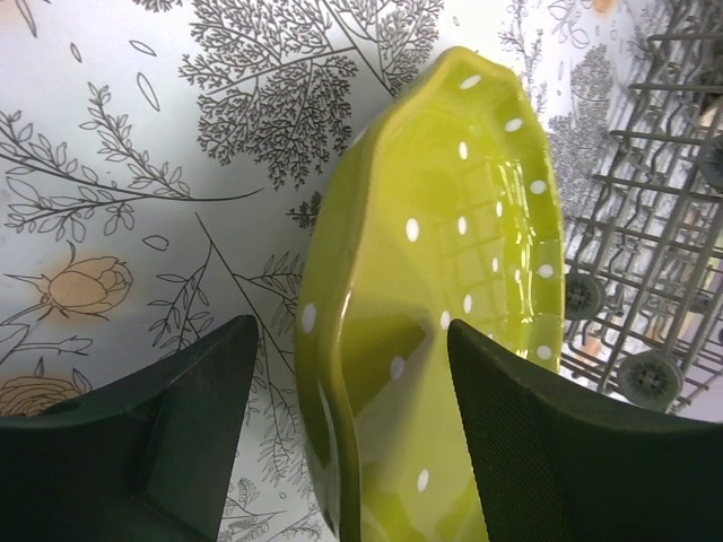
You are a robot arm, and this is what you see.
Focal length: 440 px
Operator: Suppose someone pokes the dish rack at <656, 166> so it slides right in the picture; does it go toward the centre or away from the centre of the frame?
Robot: Away from the centre.
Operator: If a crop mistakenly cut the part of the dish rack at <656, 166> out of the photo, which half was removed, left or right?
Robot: Right.
